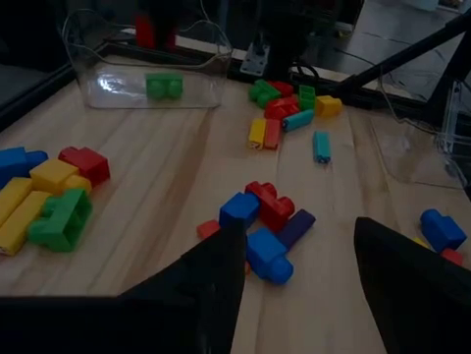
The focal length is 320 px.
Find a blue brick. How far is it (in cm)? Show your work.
Pixel: (270, 265)
Edges: (254, 271), (282, 245)
Span in pixels = √((282 − 254)² + (271 − 245)²) = 38 px
Actual span ≈ 4.1 cm
Distance = focal length × actual span ÷ span in pixels = 320 × 4.1 ÷ 38 = 34.5 cm
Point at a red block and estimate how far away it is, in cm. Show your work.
Pixel: (84, 158)
Edges: (68, 146), (106, 179)
Span in pixels = √((106 − 68)² + (179 − 146)²) = 50 px
Actual span ≈ 6.2 cm
Distance = focal length × actual span ÷ span in pixels = 320 × 6.2 ÷ 50 = 39.7 cm
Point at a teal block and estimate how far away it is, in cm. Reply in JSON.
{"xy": [320, 136], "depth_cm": 57.0}
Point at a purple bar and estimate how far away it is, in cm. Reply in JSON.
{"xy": [298, 225], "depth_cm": 39.8}
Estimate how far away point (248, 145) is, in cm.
52.4
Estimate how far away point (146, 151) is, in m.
0.467
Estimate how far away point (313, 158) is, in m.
0.537
